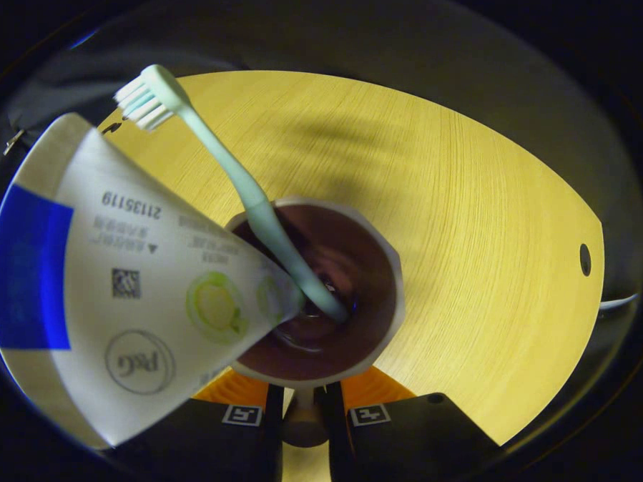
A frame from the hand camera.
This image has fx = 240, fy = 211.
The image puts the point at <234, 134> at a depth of 22.5 centimeters.
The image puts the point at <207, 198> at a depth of 20.0 centimeters.
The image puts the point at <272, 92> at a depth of 25.0 centimeters.
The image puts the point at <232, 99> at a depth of 25.1 centimeters.
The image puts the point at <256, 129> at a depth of 22.6 centimeters.
